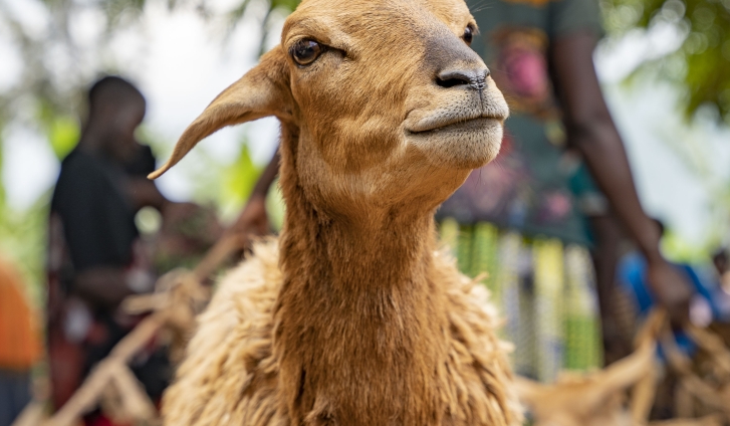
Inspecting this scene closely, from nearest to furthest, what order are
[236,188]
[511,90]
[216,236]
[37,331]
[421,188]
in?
[421,188], [511,90], [216,236], [37,331], [236,188]

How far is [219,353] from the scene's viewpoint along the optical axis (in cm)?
229

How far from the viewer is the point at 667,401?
16.1 ft

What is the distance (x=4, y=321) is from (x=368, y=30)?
5737mm

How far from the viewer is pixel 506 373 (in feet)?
7.20

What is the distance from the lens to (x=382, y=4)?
181 centimetres

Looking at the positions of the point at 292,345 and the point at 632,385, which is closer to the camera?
the point at 292,345

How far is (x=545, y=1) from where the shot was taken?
9.70 ft

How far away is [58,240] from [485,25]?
212 centimetres

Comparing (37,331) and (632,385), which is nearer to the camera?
(632,385)

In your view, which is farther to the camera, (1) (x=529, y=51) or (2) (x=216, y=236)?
(2) (x=216, y=236)

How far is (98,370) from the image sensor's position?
11.9 ft

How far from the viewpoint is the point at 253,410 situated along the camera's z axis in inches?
77.8

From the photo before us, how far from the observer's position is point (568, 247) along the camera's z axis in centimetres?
315

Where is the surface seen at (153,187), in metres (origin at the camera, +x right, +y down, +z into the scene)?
(-0.91, -0.11, 4.41)

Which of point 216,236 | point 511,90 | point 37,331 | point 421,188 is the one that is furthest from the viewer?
point 37,331

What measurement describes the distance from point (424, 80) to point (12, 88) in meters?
15.2

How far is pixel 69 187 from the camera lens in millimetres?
4112

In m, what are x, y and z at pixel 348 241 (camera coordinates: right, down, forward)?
(-0.03, 0.05, 1.84)

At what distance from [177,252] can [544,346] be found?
6.95 ft

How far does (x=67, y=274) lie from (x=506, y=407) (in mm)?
2531

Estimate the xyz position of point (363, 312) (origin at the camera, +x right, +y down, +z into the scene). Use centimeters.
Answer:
(0, 18, 184)

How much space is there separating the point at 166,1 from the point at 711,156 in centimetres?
2583
